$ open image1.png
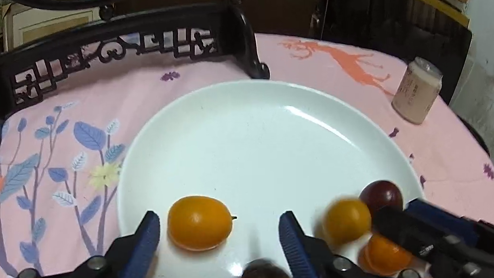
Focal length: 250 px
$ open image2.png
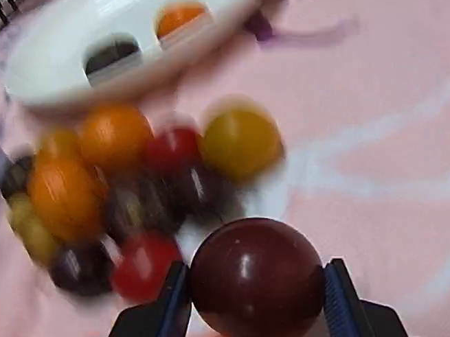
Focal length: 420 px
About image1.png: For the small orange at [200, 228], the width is 4.0 cm.
